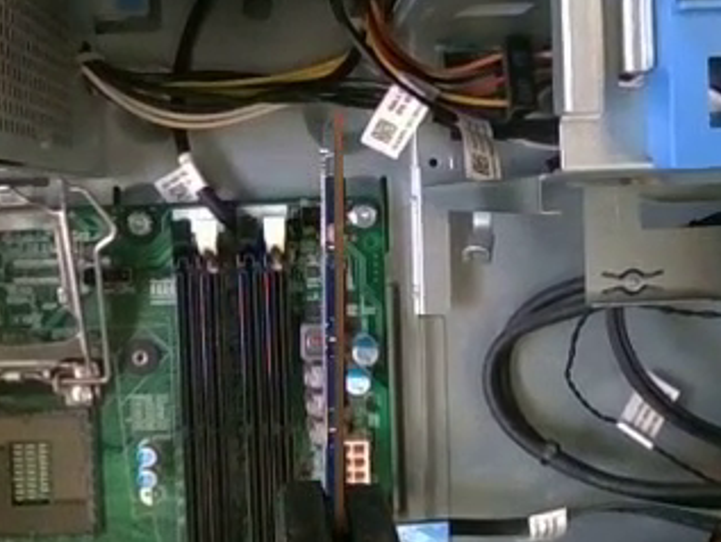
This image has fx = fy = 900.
3D dist the spot at pixel (581,169) to the spot at pixel (401,222) - 15.2 centimetres
the spot at pixel (542,356) depth (from camera) - 31.2 centimetres
straight-line distance the spot at pixel (94,536) to the spot at pixel (542,356) - 16.1 centimetres
depth to the spot at pixel (94,520) - 28.9 centimetres
spatial distance the spot at pixel (315,301) to the spot at pixel (264,153) - 5.2 centimetres
